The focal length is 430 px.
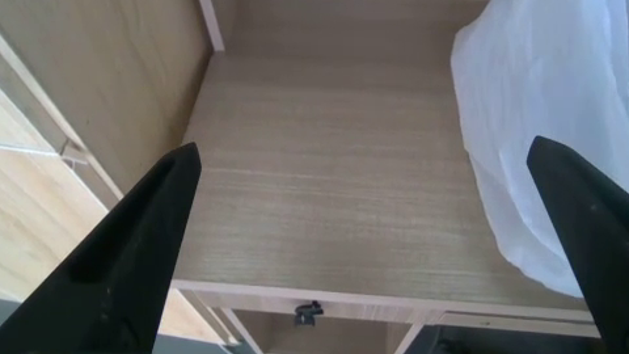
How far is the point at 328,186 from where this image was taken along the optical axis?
1.565 feet

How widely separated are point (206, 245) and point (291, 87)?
0.23m

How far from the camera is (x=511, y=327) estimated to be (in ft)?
1.73

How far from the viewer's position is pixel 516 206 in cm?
39.4

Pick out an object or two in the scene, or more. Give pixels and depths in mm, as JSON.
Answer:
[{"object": "bag", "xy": [558, 100], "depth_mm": 348}]

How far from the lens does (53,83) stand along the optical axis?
0.34 metres

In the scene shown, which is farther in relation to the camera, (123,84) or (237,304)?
(237,304)

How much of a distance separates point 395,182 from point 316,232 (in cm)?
10.5

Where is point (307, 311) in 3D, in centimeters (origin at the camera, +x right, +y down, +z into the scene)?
(-0.9, 14.1, 45.7)

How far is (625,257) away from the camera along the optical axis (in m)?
0.09

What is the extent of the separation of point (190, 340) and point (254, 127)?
759 millimetres

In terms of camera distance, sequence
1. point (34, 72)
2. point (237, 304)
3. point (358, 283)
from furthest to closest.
point (237, 304)
point (358, 283)
point (34, 72)

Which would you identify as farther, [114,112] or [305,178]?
[305,178]

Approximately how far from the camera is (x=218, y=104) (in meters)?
0.55

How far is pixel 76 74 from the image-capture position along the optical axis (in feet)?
1.20

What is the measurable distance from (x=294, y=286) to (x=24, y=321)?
351mm

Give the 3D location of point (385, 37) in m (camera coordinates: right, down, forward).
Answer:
(0.100, -0.197, 0.617)

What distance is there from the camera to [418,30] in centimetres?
62.5
